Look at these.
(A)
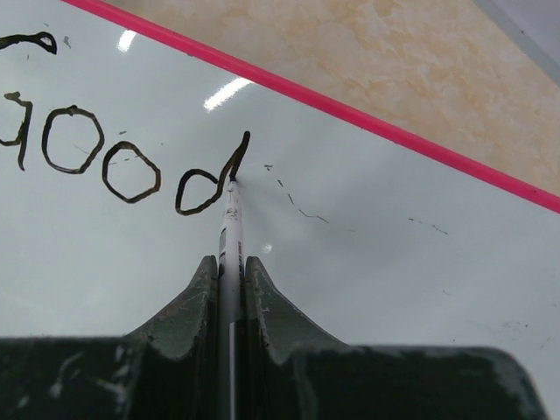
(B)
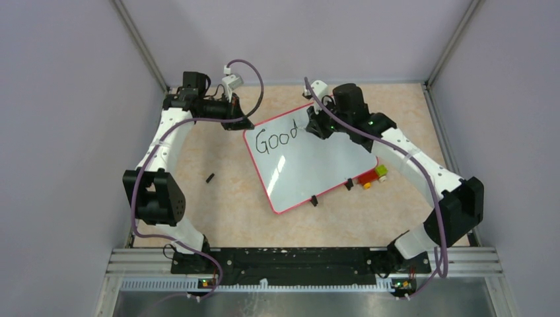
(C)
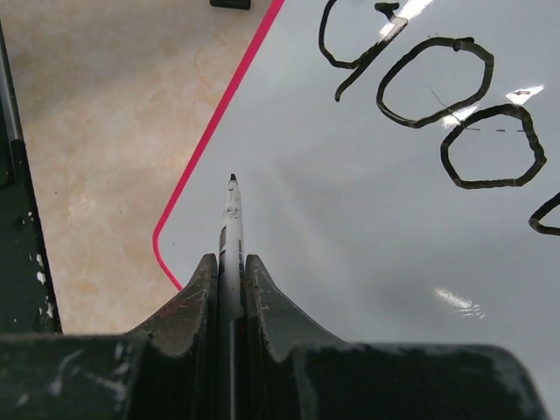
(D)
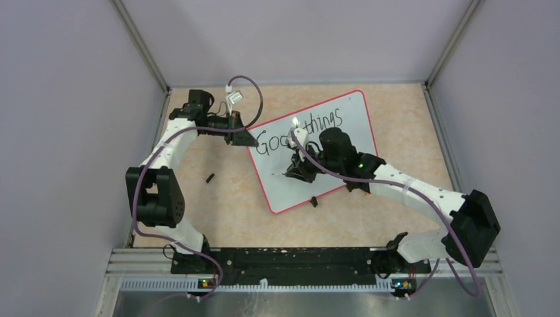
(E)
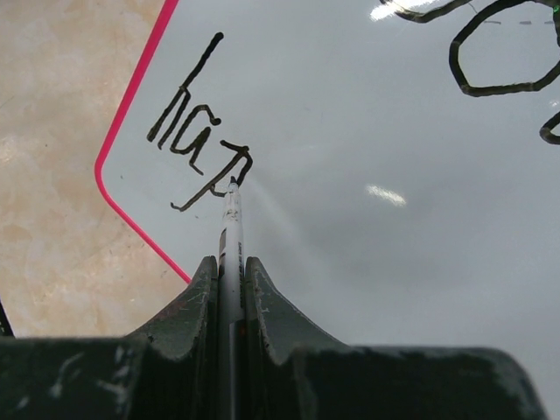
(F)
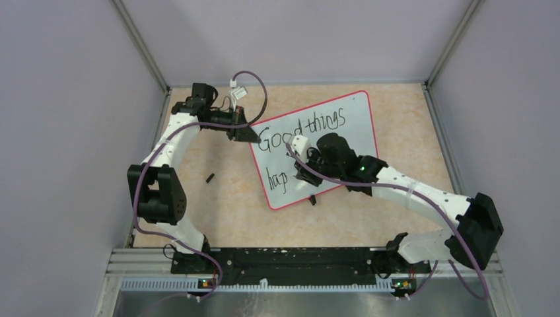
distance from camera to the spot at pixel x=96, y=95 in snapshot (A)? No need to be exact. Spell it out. Seven inches.
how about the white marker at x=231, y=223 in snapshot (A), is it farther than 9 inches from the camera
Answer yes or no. No.
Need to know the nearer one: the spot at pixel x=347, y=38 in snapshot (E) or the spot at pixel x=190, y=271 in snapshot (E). The spot at pixel x=347, y=38 in snapshot (E).
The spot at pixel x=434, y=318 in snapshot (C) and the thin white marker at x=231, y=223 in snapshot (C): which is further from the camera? The spot at pixel x=434, y=318 in snapshot (C).
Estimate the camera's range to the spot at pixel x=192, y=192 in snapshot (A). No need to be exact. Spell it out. Eight inches.
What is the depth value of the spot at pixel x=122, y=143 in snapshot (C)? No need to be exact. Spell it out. Fourteen inches.
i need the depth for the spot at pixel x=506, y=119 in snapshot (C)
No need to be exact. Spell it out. Six inches.
